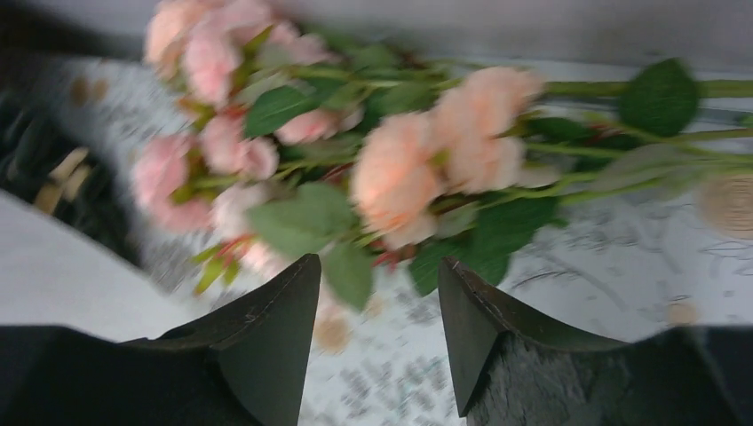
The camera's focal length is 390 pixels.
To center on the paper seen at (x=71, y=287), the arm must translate left.
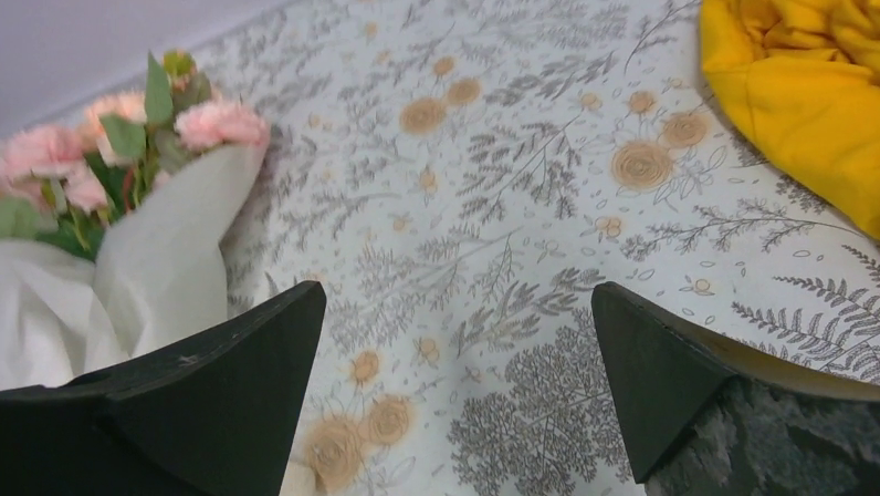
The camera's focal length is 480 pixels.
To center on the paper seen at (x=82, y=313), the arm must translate left.
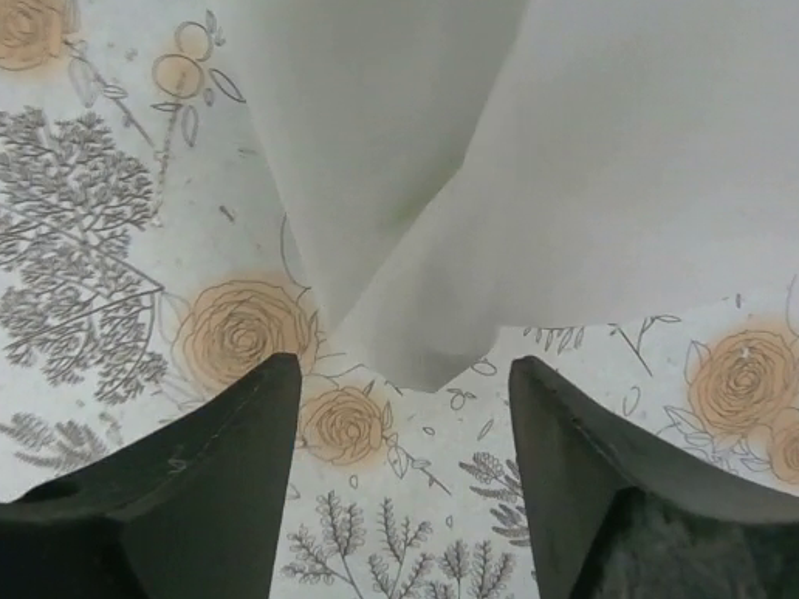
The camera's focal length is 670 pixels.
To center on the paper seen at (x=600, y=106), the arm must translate right.
